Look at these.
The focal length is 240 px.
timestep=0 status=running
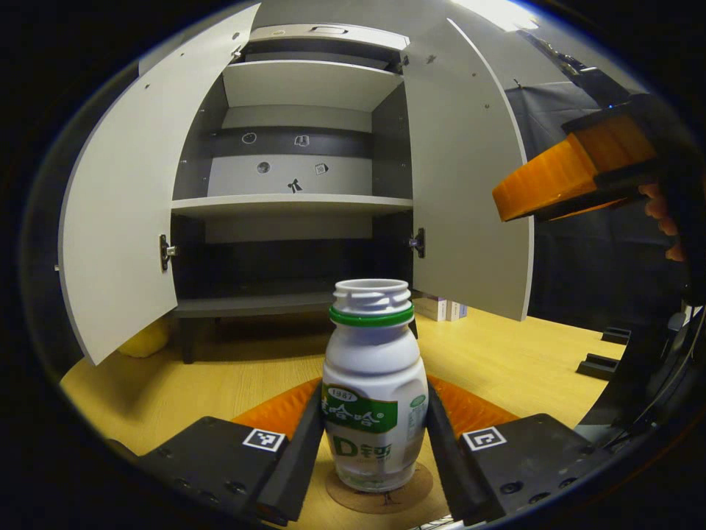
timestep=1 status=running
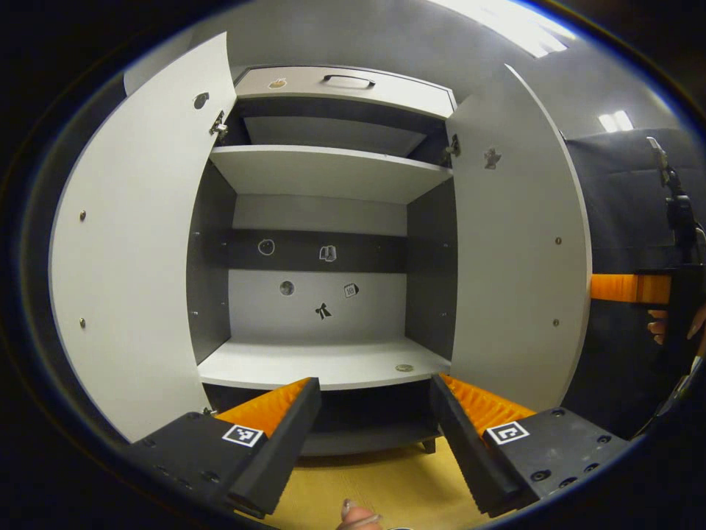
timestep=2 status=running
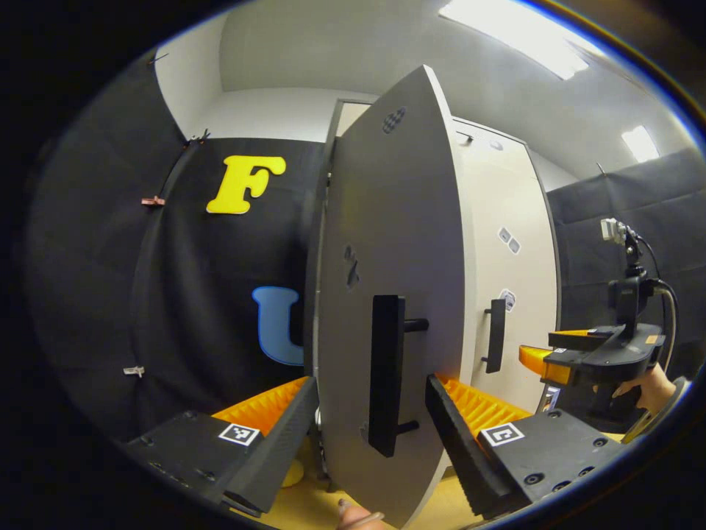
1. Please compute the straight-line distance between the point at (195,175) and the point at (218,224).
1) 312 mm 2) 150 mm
1
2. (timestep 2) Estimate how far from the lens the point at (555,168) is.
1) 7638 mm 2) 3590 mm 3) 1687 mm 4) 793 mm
3
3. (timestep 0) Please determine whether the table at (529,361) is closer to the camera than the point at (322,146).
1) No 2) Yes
2
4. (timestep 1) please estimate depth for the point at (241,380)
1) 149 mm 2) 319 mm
2
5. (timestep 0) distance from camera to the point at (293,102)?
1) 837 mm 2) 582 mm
2
